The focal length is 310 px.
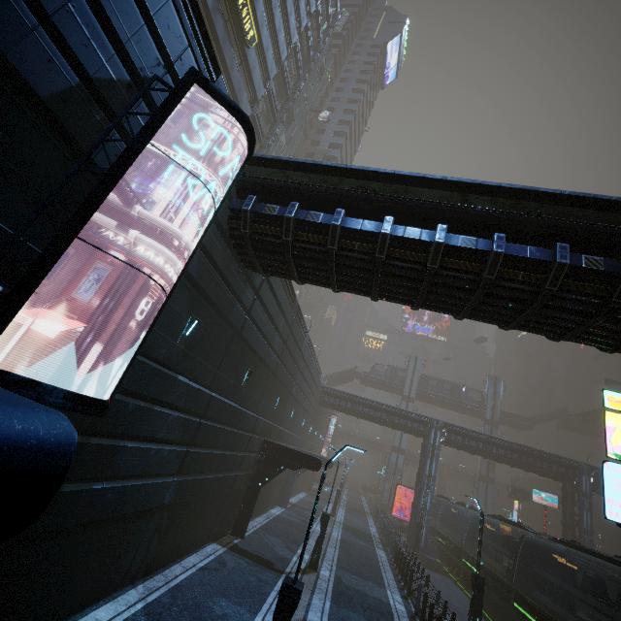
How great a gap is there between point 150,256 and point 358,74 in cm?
6873

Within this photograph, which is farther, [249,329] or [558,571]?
[558,571]

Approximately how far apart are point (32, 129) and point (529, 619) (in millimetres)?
24438

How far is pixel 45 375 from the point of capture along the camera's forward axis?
5480 mm

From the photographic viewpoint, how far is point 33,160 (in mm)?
4590

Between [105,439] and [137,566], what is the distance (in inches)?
219

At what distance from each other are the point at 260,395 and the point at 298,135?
40423mm

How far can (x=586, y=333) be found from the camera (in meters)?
8.24

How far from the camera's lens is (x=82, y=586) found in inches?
296

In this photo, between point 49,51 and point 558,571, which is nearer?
point 49,51

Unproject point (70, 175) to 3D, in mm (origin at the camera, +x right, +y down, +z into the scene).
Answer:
(-3749, -2113, 4848)

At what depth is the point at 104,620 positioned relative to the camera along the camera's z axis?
25.2ft

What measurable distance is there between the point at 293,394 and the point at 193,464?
40.7 feet

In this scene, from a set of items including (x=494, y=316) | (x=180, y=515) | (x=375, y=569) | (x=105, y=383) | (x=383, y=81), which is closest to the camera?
(x=105, y=383)

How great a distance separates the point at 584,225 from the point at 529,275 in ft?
5.35

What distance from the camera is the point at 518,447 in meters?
31.1

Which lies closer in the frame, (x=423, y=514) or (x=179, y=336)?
(x=179, y=336)

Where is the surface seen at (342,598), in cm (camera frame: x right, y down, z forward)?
(138, 1259, 1359)

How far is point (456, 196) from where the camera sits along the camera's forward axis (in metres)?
8.05

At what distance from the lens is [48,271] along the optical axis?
14.8 ft

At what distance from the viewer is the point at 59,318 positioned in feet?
17.4

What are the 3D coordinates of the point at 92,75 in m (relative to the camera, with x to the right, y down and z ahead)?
(-3.43, -3.71, 4.89)

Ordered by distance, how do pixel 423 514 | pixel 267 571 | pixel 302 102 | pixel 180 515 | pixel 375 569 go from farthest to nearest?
pixel 302 102
pixel 423 514
pixel 375 569
pixel 267 571
pixel 180 515
